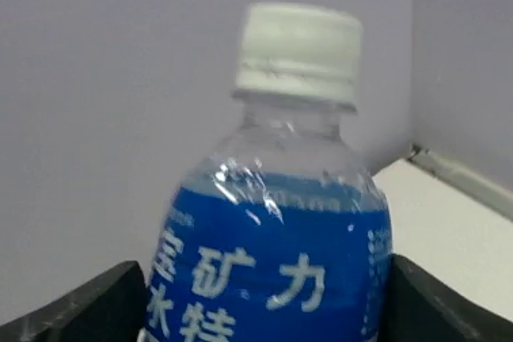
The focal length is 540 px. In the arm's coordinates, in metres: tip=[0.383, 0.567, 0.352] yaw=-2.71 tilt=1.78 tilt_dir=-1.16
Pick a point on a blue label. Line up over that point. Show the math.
Blue label: at (259, 334)
Going straight down, the gripper lands at: (263, 271)
Gap right in the image ≈ 0.002 m
Gap up in the image ≈ -0.032 m
Image right, in the arm's axes = (cos(yaw), sin(yaw)) = (cos(-2.71), sin(-2.71)) = (-0.908, -0.418)
Image up, in the arm's axes = (-sin(yaw), cos(yaw)) = (0.418, -0.908)
Move = gap right × image right + gap up × image up = 0.002 × (-0.908, -0.418) + (-0.032) × (0.418, -0.908) = (-0.015, 0.028) m
Target = tip + move = (0.383, 0.567) + (-0.015, 0.028) = (0.368, 0.595) m
Length of the move = √((-0.015)² + 0.028²) = 0.032 m
Lined up already (within 0.02 m)? 0.032 ≥ 0.02, so no
